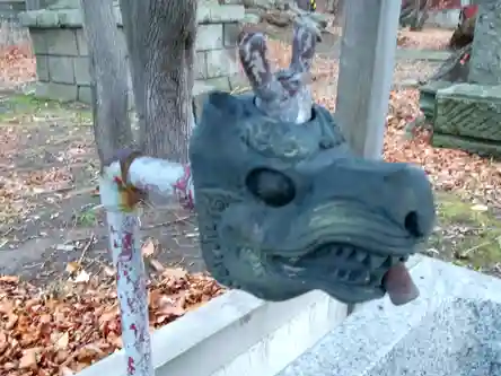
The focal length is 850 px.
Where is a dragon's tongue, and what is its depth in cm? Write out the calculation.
Pixel: (400, 285)
Edges: (393, 267), (406, 303)
Size in pixels = √((406 − 393)² + (303 − 267)²) = 38 px
Physical size ≈ 5.0 cm
Depth = focal length × physical size / size in pixels = 850 × 5.0 / 38 = 111.8 cm
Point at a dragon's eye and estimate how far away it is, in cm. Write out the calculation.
Pixel: (271, 186)
Edges: (247, 176), (295, 197)
Size in pixels = √((295 − 247)² + (197 − 176)²) = 52 px
Physical size ≈ 6.6 cm
Depth = focal length × physical size / size in pixels = 850 × 6.6 / 52 = 107.9 cm
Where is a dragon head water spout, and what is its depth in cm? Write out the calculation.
Pixel: (300, 193)
Edges: (210, 94), (397, 302)
Size in pixels = √((397 − 210)² + (302 − 94)²) = 280 px
Physical size ≈ 35.7 cm
Depth = focal length × physical size / size in pixels = 850 × 35.7 / 280 = 108.4 cm
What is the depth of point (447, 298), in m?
1.515
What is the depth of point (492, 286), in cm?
154.8
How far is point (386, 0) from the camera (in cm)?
159.4
